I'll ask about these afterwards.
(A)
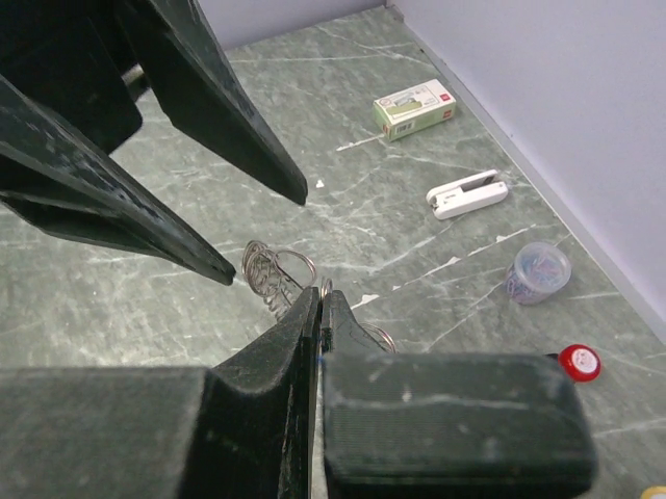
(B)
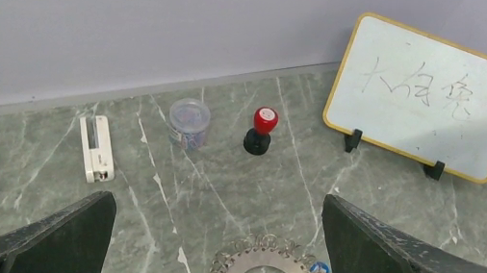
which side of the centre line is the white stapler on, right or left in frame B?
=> Left.
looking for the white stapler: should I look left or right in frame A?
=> Right.
